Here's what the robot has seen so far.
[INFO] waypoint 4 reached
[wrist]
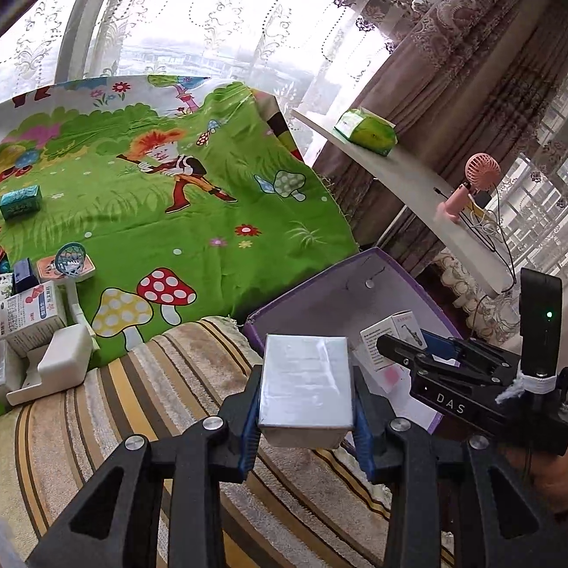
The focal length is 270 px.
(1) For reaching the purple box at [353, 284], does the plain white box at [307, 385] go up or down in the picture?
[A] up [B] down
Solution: [A] up
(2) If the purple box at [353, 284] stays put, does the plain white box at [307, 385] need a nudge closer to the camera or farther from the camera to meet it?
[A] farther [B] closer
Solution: [A] farther
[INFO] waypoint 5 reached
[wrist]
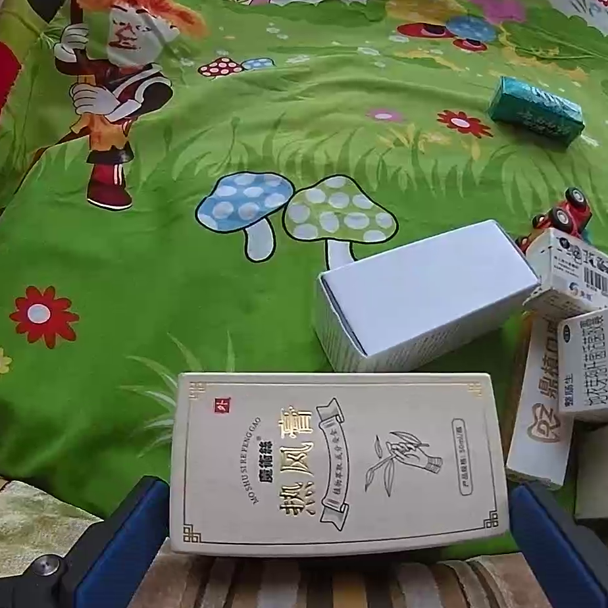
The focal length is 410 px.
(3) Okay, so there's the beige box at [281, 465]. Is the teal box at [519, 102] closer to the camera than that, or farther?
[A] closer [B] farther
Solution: [B] farther
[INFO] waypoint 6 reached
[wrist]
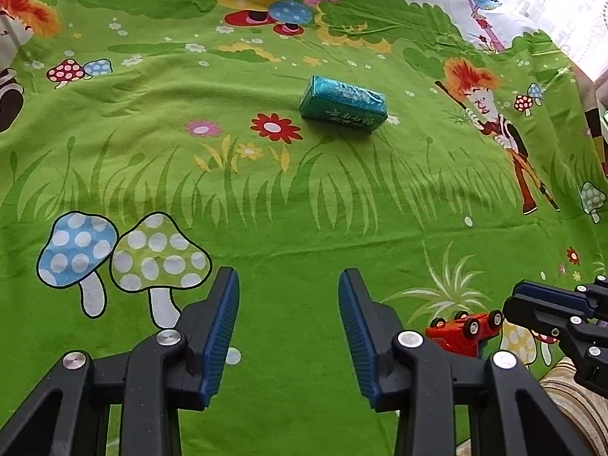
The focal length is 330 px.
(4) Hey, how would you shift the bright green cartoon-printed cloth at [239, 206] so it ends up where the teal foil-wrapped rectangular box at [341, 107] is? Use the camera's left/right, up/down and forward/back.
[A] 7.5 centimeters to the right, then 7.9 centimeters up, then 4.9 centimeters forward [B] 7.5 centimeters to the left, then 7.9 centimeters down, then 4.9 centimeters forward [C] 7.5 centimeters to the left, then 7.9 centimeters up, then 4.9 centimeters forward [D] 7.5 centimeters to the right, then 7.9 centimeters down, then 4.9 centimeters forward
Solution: [A] 7.5 centimeters to the right, then 7.9 centimeters up, then 4.9 centimeters forward
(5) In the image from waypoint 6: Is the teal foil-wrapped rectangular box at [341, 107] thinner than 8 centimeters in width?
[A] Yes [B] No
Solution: [A] Yes
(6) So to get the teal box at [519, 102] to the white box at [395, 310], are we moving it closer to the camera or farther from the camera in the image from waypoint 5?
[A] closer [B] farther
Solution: [A] closer
